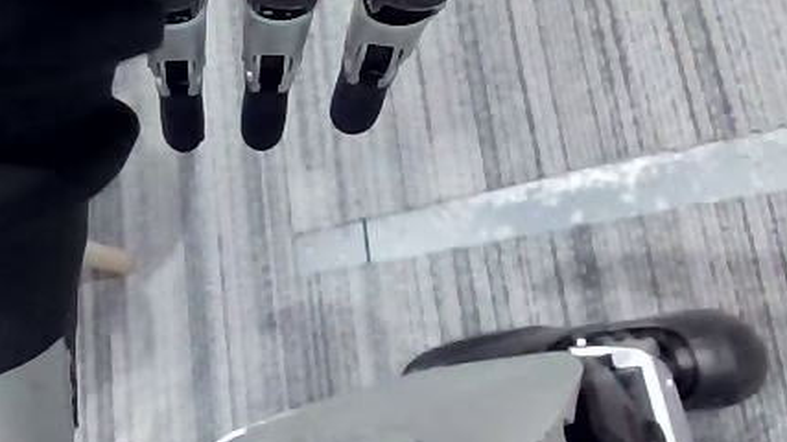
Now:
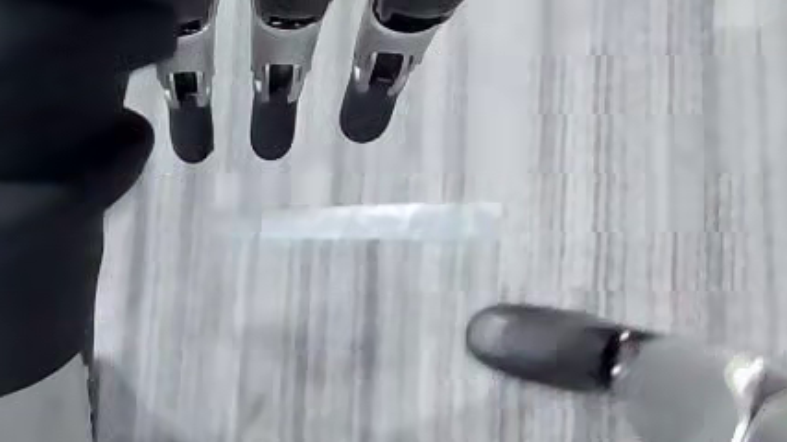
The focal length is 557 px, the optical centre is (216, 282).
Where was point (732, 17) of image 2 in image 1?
out of view
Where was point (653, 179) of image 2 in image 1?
out of view
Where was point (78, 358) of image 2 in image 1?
on the gripper
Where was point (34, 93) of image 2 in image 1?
on the gripper
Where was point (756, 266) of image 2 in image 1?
out of view
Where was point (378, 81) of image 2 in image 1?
on the gripper
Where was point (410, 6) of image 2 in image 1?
on the gripper
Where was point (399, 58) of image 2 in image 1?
on the gripper
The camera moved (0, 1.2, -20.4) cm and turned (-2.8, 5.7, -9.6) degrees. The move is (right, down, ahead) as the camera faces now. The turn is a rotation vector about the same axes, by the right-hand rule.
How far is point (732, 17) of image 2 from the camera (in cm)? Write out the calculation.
Match in image 1: out of view, so can't triangulate
Depth ≈ 48.4 cm
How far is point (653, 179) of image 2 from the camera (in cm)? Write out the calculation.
Match in image 1: out of view, so can't triangulate
Depth ≈ 49.2 cm
